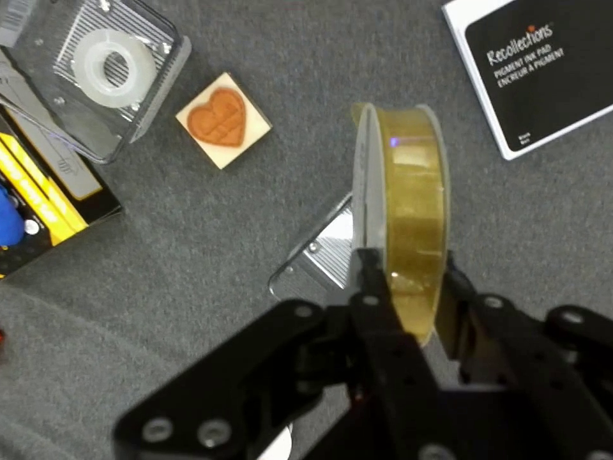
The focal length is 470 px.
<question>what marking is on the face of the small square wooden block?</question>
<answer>It has a reddish-orange heart with lines across it.</answer>
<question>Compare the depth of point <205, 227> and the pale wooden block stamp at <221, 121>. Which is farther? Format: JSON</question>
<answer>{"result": "point <205, 227>"}</answer>
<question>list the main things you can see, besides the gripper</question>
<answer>ribbon spool, stamp, ink pad, clear containers, tape roll, yellow and black box</answer>
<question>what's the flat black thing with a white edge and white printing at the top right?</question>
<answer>a Recollections pigment ink pad</answer>
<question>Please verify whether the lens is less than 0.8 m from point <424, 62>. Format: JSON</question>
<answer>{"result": true}</answer>
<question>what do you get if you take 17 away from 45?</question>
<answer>45 minus 17 is 28.</answer>
